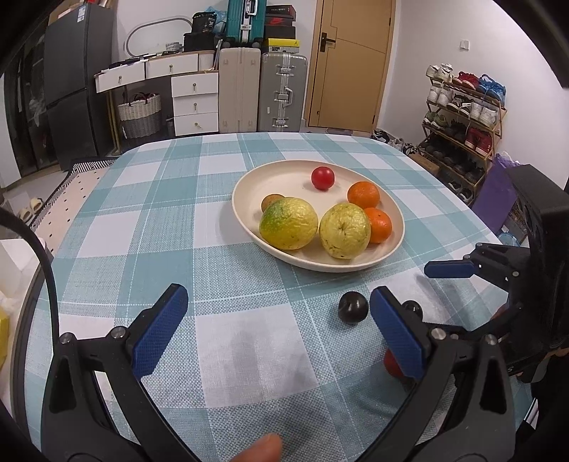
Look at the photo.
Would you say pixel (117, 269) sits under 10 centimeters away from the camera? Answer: no
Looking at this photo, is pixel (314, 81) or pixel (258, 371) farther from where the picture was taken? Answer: I'd go with pixel (314, 81).
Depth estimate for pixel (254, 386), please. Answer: 13 centimeters from the camera.
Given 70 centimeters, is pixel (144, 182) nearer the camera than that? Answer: yes
